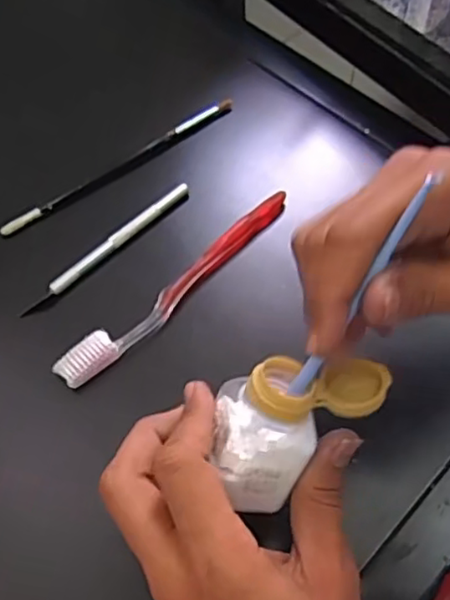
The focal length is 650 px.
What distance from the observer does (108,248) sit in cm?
43.8

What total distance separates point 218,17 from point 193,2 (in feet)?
0.081

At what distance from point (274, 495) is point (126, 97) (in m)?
0.378

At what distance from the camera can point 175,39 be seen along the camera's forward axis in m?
0.541

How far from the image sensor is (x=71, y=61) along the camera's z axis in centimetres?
53.4

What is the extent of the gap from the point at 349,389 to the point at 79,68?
0.378 meters

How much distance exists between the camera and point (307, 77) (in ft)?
1.698

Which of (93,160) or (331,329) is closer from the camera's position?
(331,329)

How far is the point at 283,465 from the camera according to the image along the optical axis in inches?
10.96

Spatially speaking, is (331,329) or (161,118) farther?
(161,118)

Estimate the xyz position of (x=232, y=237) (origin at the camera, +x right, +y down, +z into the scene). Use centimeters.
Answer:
(0.6, -4.0, 43.5)

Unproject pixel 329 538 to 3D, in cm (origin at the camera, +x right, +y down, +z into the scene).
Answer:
(4.6, 10.4, 27.6)

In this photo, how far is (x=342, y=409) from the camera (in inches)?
10.90

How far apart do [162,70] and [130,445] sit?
0.349 m

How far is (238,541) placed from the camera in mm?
258

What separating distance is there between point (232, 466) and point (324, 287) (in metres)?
0.088

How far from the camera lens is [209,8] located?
0.578m

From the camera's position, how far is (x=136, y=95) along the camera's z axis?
551 millimetres

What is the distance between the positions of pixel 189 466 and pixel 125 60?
0.378 meters

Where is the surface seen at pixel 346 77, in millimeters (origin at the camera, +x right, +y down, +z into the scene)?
(95, -171, 509)
